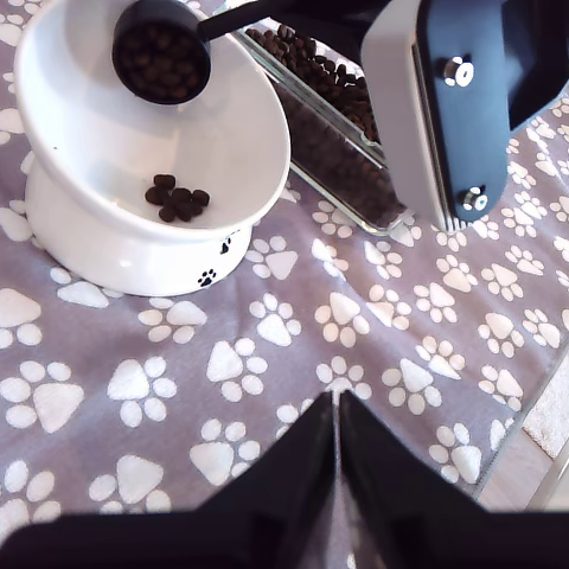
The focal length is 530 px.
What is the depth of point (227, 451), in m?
0.25
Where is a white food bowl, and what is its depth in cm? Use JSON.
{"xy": [85, 142], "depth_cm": 25.5}
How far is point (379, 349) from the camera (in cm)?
31.3
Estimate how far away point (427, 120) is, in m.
0.15
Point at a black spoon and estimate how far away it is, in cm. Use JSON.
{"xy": [160, 53], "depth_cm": 25.8}
